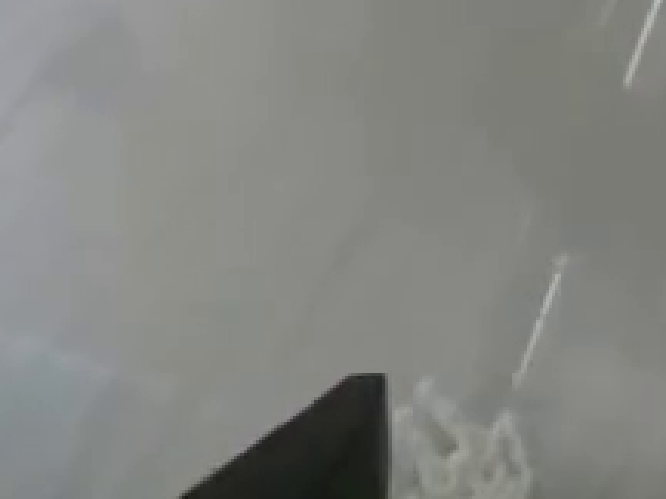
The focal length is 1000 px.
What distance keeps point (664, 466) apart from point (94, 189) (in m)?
0.101

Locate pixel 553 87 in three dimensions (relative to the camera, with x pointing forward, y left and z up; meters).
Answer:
(0.158, -0.036, 0.026)

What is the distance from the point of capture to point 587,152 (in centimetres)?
15.1

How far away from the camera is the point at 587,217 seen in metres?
0.146

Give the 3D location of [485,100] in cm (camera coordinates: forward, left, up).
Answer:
(16.0, -2.5, 2.4)

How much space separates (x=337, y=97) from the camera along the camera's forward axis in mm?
167

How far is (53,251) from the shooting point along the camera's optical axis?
168 mm

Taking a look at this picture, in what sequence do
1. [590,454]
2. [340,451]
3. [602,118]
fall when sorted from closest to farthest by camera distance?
[340,451] → [590,454] → [602,118]

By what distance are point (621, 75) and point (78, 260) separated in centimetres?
9.2

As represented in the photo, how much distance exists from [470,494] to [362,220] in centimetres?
4.6

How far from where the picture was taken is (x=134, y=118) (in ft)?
0.577

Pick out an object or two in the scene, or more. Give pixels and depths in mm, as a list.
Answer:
- tiny white skeleton (479, 491): 132 mm

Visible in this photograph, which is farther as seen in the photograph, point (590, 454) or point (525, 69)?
point (525, 69)

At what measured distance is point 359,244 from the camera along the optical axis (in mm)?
154

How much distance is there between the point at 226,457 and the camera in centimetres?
14.5

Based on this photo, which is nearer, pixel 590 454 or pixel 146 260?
pixel 590 454

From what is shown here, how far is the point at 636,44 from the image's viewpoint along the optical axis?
0.516 feet

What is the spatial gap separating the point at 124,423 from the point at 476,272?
5.6cm
